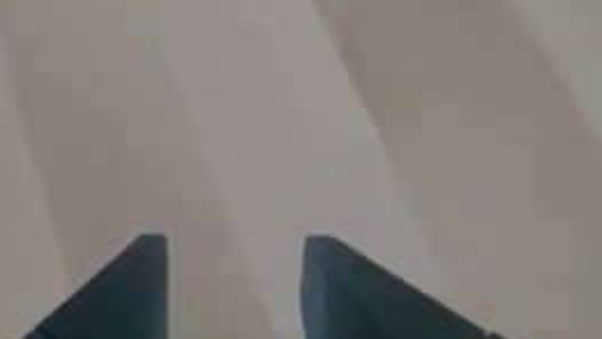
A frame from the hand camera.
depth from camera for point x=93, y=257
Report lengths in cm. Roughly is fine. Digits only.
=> 20
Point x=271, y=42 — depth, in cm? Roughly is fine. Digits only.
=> 21
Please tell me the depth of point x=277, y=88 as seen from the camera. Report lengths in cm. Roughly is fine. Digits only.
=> 21
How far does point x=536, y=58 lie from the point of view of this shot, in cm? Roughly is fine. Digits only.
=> 20
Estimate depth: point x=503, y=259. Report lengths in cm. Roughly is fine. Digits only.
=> 19
